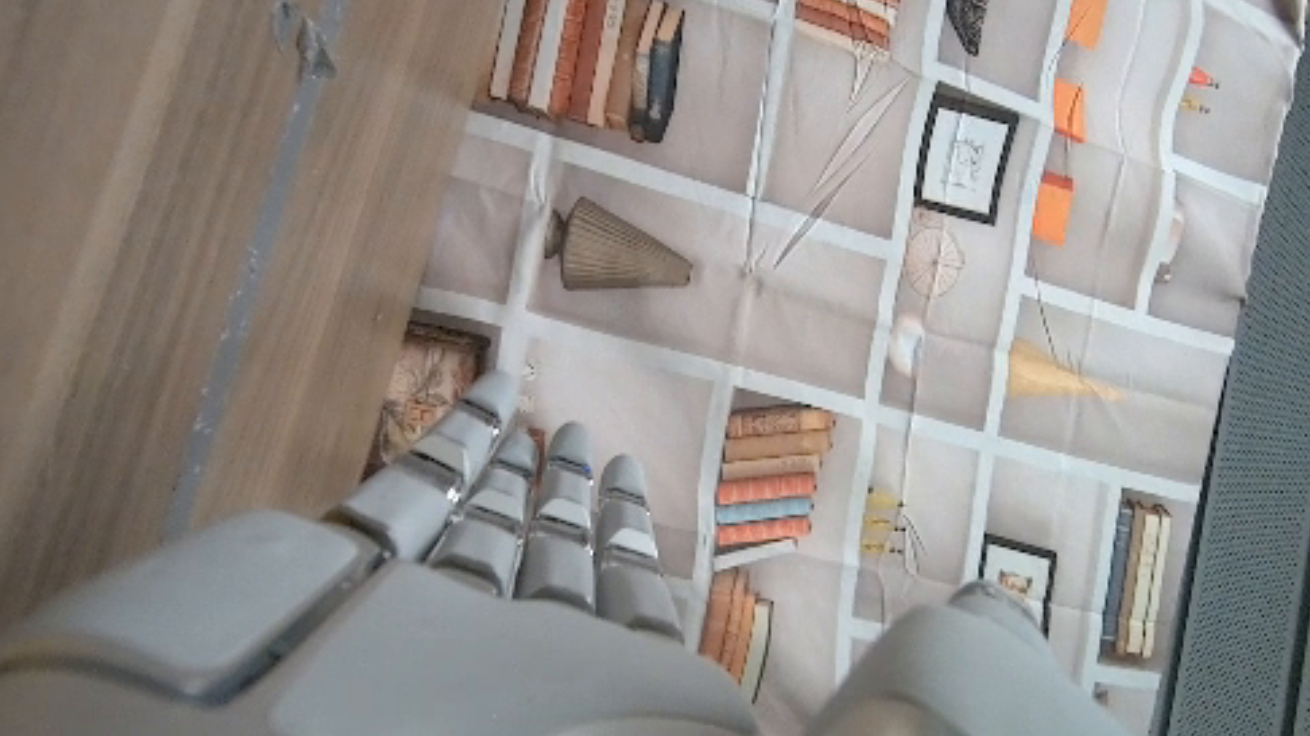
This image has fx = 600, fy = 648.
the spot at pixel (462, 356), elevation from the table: 4.8cm
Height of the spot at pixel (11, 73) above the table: 0.0cm
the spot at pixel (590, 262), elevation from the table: 13.1cm
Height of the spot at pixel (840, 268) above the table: 36.4cm
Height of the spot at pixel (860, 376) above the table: 41.3cm
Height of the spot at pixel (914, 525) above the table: 51.0cm
